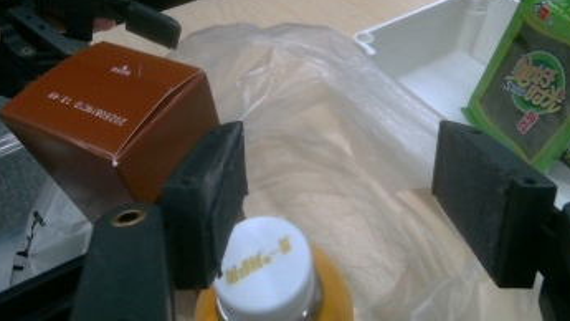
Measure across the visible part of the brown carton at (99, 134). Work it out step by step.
Physical span ≈ 6.5 cm
Edges: (53, 176), (181, 63)
Apparent span = √((181 - 53)² + (176 - 63)²) = 171 px
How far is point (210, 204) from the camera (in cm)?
7.0
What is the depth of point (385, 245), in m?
0.28
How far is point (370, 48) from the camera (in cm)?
32.5
